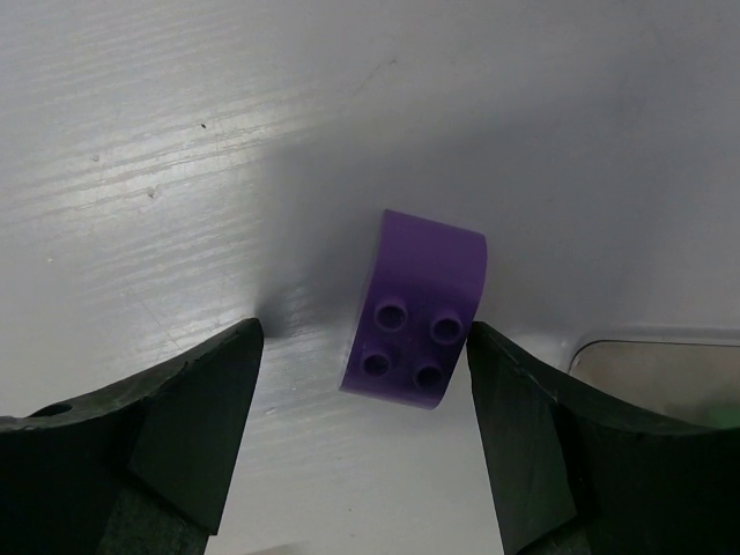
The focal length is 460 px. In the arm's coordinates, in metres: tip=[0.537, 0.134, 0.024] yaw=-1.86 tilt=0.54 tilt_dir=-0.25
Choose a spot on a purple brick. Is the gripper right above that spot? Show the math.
Purple brick: at (419, 313)
Where the gripper would land: (363, 331)
Gap right in the picture ≈ 0.017 m
Gap up in the picture ≈ 0.017 m
Picture right, in the arm's axes = (cos(yaw), sin(yaw)) = (cos(-1.86), sin(-1.86)) = (-0.285, -0.958)
Picture up, in the arm's axes = (-sin(yaw), cos(yaw)) = (0.958, -0.285)
Move = gap right · picture right + gap up · picture up = 0.017 · (-0.285, -0.958) + 0.017 · (0.958, -0.285) = (0.011, -0.021) m
New position = tip + move = (0.537, 0.134) + (0.011, -0.021) = (0.548, 0.113) m
Length of the move = √(0.011² + (-0.021)²) = 0.024 m
Lined up (within 0.02 m)? 0.024 ≥ 0.02, so no
